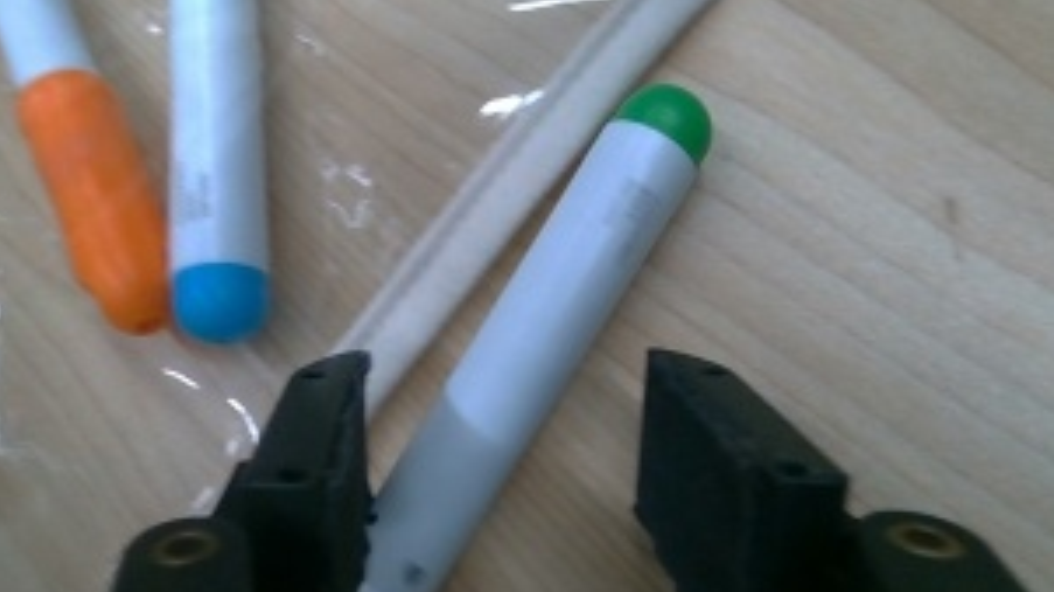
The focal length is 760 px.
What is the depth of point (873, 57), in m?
0.115
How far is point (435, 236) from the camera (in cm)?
11.7
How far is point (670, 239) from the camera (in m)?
0.117
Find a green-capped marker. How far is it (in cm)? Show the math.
Position in the image: (558, 288)
Edges: (435, 404), (519, 454)
Span in pixels = sqrt((519 - 435)**2 + (454 - 404)**2) = 98 px
Actual span ~ 1.4 cm
Depth = focal length * actual span / span in pixels = 760 * 1.4 / 98 = 10.9 cm
